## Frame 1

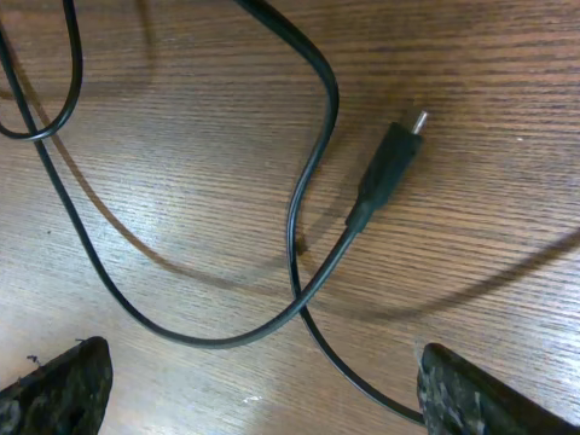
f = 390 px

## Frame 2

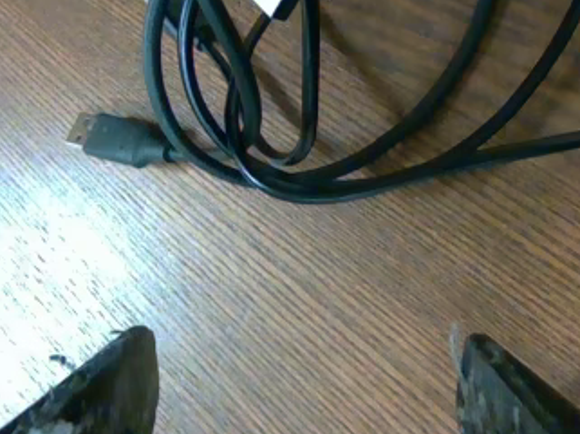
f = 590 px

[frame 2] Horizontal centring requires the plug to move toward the right.
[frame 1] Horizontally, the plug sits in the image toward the right.
